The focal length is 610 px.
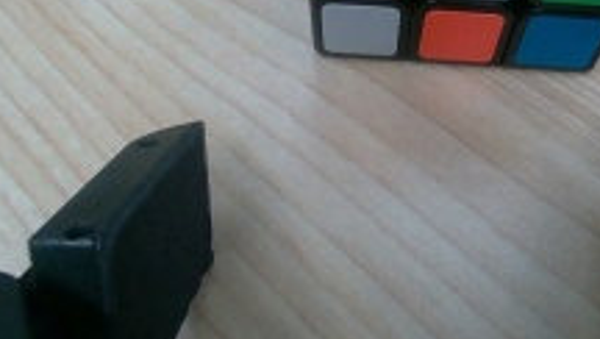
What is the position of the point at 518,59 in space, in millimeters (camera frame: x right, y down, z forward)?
(42, -21, 112)

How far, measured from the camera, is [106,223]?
0.206ft

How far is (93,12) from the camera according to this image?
0.132m

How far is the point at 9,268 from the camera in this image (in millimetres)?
109

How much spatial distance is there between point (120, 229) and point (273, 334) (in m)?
0.043

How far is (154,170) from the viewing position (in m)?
0.074

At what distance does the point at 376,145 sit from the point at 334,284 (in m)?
0.027

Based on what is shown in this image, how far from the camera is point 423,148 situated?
0.364ft

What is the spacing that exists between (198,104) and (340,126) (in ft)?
0.092

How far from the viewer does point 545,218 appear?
103 mm

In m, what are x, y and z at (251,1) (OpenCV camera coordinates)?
(-0.010, -0.036, 0.130)

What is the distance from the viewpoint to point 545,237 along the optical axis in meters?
0.101

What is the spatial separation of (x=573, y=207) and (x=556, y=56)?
2.9cm

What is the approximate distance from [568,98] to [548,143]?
0.011 m

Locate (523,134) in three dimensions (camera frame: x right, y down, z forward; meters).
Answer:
(0.042, -0.007, 0.110)

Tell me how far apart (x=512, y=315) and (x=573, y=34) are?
0.166 feet

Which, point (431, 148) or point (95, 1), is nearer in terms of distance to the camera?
point (431, 148)

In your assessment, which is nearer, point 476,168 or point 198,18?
point 476,168

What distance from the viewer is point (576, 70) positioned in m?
0.115

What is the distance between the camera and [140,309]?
6.9 cm
